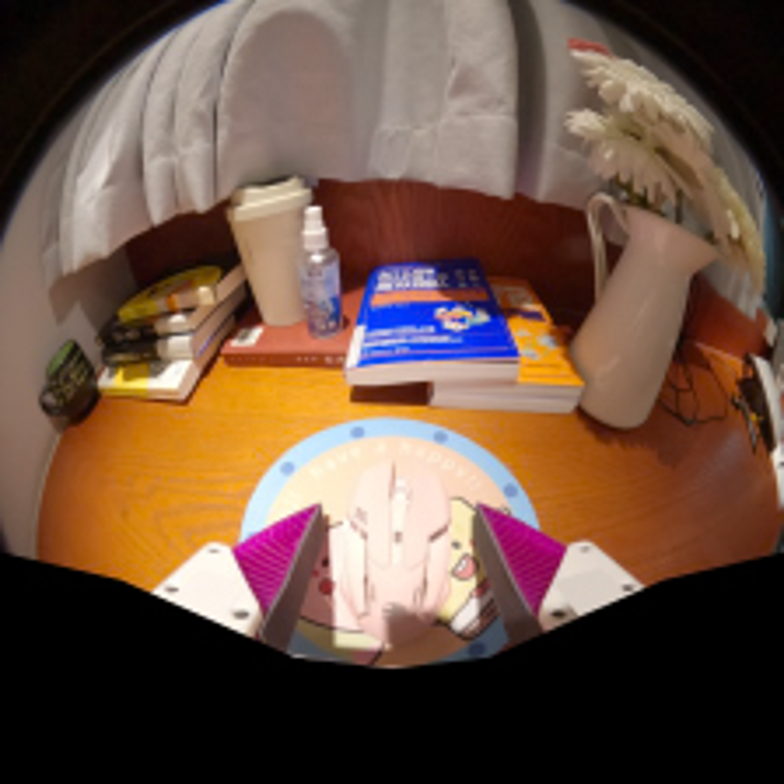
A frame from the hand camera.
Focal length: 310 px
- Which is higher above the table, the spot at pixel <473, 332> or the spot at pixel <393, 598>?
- the spot at pixel <473, 332>
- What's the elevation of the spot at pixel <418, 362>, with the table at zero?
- 5.2cm
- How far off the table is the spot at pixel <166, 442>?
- 0.0cm
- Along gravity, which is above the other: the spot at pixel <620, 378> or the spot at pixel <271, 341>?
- the spot at pixel <620, 378>
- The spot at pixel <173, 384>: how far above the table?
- 2.5cm
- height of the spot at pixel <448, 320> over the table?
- 5.6cm
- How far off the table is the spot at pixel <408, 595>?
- 3.9cm
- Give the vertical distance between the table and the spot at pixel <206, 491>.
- 0.0cm
